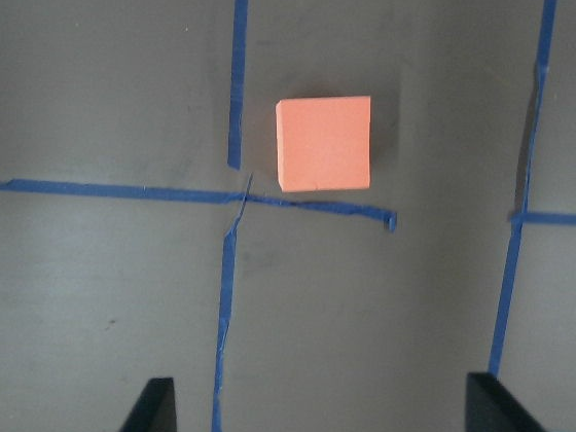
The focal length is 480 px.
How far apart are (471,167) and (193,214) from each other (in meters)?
0.228

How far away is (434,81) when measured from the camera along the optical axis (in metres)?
0.376

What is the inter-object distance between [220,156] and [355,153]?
4.47 inches

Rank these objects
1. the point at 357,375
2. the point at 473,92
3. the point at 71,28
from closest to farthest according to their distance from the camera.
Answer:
1. the point at 71,28
2. the point at 473,92
3. the point at 357,375

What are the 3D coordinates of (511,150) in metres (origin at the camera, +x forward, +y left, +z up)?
(0.389, -0.181, 0.053)

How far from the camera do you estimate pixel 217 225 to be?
388mm

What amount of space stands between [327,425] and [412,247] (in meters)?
0.176

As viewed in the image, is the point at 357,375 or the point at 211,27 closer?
the point at 211,27

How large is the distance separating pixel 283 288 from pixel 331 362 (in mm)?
79

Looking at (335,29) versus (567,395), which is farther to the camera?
(567,395)

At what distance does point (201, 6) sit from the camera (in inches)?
14.04

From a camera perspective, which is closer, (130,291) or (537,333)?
(130,291)

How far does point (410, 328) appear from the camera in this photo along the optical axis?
0.412m

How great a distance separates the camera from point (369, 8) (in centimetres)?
36.3

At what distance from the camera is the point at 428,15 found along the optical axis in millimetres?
367

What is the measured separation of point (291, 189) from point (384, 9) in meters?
0.161

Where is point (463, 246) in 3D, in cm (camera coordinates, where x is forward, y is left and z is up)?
(40.2, -14.7, -2.5)

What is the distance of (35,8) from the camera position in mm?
351

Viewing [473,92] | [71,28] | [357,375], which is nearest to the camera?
[71,28]

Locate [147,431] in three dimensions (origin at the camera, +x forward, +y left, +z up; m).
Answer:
(0.116, 0.034, -0.053)

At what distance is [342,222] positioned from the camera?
1.288 feet

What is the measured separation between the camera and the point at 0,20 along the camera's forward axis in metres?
0.351

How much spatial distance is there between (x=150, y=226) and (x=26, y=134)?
11.8 cm
